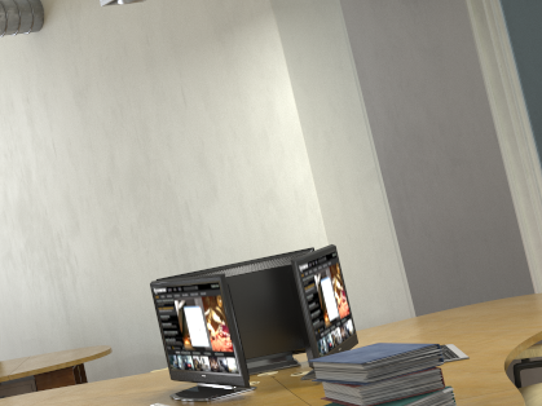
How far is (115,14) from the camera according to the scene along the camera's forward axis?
8936 mm

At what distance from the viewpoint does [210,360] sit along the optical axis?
540 centimetres

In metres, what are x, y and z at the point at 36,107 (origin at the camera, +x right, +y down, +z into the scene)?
(-2.05, -0.85, 10.12)

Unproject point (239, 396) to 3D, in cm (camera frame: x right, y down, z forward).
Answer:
(-14, 86, 526)

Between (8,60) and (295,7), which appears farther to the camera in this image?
(8,60)

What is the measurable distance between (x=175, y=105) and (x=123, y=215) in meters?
1.22

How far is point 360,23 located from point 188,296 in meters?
8.61

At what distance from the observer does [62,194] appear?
10.0 m

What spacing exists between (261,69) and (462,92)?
17.5 feet

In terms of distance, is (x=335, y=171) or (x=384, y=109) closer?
(x=335, y=171)

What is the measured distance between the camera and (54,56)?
9729 mm

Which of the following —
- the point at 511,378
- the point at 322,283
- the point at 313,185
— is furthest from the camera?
the point at 313,185

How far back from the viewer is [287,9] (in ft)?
25.2

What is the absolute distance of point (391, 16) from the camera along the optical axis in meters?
13.3

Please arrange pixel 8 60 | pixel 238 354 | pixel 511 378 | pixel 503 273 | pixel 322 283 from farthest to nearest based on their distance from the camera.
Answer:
pixel 503 273 → pixel 8 60 → pixel 511 378 → pixel 322 283 → pixel 238 354

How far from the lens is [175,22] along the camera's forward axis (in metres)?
8.39

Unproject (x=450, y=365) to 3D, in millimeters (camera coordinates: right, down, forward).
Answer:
(713, 672, 5122)

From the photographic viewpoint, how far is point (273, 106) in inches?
305

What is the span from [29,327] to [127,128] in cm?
284

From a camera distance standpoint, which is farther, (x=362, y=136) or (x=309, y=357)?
(x=362, y=136)

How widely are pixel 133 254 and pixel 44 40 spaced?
2076 millimetres

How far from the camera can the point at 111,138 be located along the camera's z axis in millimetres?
9268

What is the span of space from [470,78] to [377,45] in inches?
50.3
